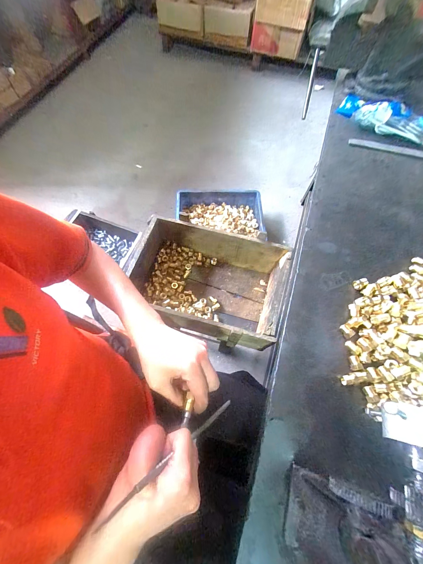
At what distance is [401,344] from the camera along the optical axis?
356 millimetres

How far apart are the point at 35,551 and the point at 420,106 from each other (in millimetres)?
1235

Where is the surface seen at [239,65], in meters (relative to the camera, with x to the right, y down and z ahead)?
(0.234, -1.820, 1.920)

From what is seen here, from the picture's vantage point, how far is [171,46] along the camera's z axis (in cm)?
204.0

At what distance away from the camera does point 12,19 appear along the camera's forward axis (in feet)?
4.428

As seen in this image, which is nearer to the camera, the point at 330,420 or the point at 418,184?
the point at 330,420

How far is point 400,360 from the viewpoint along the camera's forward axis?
351 mm

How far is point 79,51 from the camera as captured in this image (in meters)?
1.883

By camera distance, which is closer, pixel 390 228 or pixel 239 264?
pixel 390 228

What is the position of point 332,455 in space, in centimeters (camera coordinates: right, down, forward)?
(17.3, 24.8, 32.7)

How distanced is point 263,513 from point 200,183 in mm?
1559

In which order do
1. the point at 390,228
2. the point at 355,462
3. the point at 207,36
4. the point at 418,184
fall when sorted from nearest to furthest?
the point at 355,462, the point at 390,228, the point at 418,184, the point at 207,36

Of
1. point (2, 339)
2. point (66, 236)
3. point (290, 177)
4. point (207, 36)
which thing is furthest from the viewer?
point (207, 36)

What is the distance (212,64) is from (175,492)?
9.235ft

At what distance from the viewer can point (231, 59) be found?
76.61 inches

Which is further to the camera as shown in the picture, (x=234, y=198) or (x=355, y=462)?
(x=234, y=198)

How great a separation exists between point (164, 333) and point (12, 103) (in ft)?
6.705

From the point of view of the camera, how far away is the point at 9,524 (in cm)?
15.2

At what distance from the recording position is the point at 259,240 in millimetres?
551

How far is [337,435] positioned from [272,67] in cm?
247.6

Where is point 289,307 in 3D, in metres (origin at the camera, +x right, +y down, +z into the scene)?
(0.147, 0.049, 0.429)

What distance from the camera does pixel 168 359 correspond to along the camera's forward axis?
0.858 ft

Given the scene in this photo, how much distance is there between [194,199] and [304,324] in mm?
945
